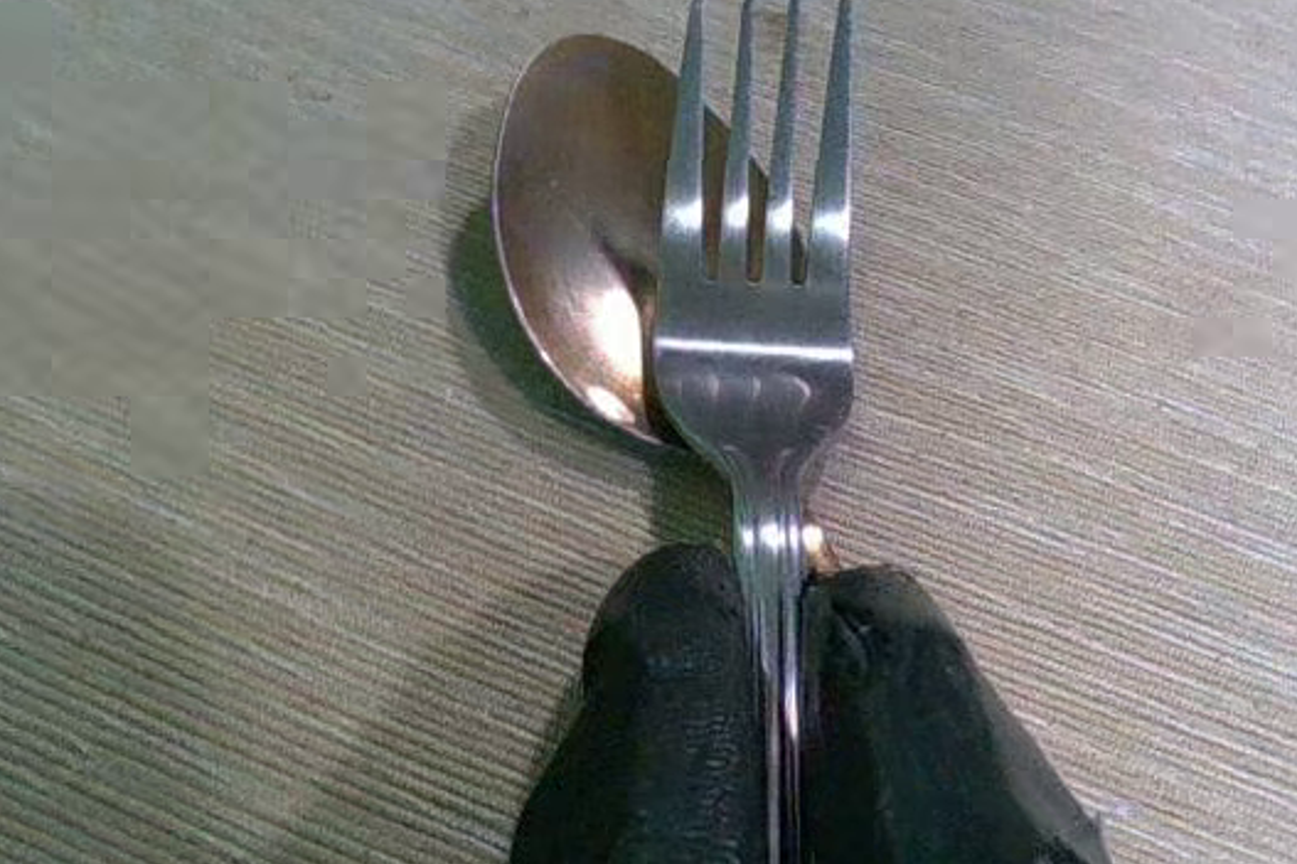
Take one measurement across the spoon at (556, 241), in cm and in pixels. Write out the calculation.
Actual span ≈ 2.0 cm
Edge pixels: (496, 243), (658, 240)
Apparent span = √((658 − 496)² + (243 − 240)²) = 162 px
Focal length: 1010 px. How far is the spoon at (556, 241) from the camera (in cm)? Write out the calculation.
Distance from the camera = focal length × actual span / apparent span = 1010 × 2.0 / 162 = 12.5 cm
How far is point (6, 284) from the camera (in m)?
0.123
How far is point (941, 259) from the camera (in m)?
0.135
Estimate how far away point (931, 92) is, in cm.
15.0
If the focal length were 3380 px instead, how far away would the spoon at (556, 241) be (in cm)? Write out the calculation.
Distance from the camera = focal length × actual span / apparent span = 3380 × 2.0 / 162 = 41.7 cm
